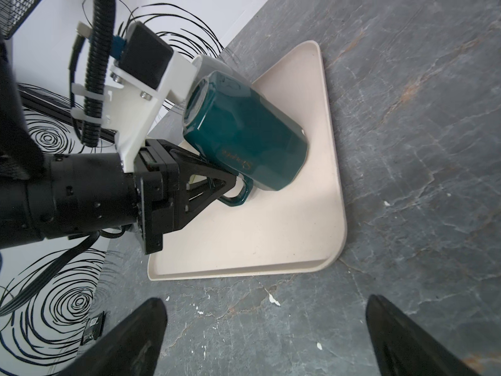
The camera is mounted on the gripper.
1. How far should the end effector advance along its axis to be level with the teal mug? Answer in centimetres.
Approximately 12.2 centimeters.
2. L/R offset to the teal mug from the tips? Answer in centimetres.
Left: 1.7 centimeters.
